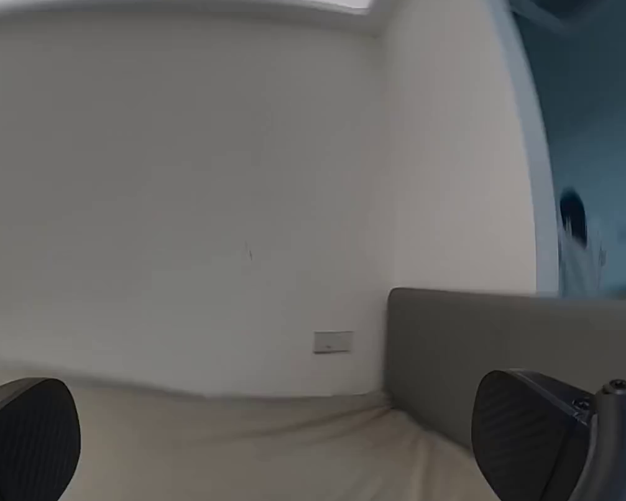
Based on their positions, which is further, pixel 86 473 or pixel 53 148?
pixel 53 148

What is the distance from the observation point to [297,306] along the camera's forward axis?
1.550 meters

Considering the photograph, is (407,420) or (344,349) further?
(344,349)

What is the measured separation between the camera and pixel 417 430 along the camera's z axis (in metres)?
1.154

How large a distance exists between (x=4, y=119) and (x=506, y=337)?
206.1 cm

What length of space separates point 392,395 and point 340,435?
234 mm

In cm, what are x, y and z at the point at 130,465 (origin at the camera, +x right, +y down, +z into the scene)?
(-43.9, 56.3, 71.7)

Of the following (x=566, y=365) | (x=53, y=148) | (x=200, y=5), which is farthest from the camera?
(x=200, y=5)

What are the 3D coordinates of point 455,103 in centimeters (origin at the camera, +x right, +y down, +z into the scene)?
(52.6, -50.9, 113.7)

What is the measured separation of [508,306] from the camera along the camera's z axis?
31.58 inches

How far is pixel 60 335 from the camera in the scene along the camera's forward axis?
1.209m

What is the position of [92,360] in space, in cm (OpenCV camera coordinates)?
(-90.6, 49.1, 125.2)

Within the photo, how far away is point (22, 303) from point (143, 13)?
1.501m

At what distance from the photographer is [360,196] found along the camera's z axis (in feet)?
5.490

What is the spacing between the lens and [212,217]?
1.443 m

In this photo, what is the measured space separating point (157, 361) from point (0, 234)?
89.1 cm

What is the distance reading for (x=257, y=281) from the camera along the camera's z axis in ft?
4.910

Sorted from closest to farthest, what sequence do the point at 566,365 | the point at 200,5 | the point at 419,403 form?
the point at 566,365 < the point at 419,403 < the point at 200,5

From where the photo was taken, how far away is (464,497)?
2.488 feet

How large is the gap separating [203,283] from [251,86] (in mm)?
935

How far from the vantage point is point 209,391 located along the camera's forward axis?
1.414 meters

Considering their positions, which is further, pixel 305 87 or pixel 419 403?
pixel 305 87

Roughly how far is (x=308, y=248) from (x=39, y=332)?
4.094ft
